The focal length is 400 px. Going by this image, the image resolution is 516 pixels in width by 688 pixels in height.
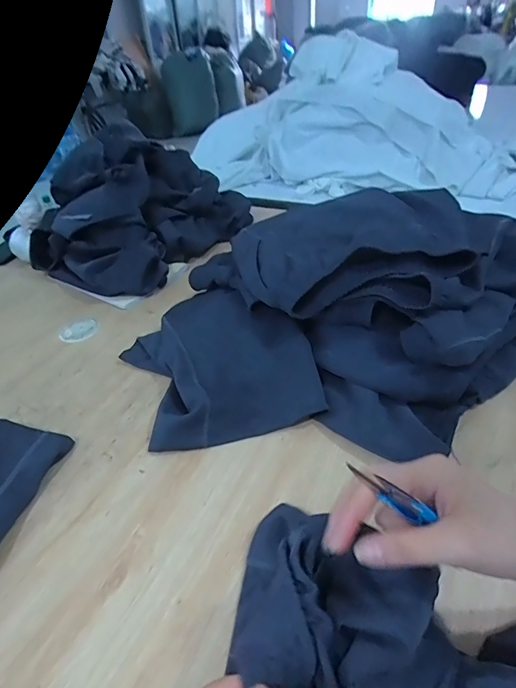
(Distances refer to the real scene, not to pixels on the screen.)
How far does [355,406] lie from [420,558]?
25.0cm

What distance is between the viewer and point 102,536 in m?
0.402

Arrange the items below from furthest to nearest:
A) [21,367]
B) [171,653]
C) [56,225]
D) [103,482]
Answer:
[56,225] → [21,367] → [103,482] → [171,653]

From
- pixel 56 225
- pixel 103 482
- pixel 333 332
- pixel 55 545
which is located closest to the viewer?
pixel 55 545

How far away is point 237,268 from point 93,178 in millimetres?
443

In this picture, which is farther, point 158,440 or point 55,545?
point 158,440

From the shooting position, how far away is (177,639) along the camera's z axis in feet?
1.086

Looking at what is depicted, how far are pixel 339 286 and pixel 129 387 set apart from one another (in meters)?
0.320

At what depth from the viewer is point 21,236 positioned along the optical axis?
861mm

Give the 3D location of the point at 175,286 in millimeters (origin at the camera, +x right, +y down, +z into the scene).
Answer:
(-160, -110, 772)

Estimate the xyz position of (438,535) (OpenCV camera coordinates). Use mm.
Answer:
(103, 109, 227)

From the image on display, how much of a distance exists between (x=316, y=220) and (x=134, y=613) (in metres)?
0.515

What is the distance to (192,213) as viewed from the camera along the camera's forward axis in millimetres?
922

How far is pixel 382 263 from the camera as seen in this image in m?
0.494

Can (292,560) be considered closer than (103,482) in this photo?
Yes

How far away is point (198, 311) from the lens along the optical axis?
23.07 inches

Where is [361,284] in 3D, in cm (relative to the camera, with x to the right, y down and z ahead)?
(12.7, -7.4, 49.1)

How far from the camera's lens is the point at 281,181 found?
120.3cm

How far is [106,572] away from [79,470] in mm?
131

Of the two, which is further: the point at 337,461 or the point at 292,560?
the point at 337,461

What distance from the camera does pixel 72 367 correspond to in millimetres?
612

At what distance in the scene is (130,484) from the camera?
0.445 metres

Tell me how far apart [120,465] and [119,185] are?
1.898 ft
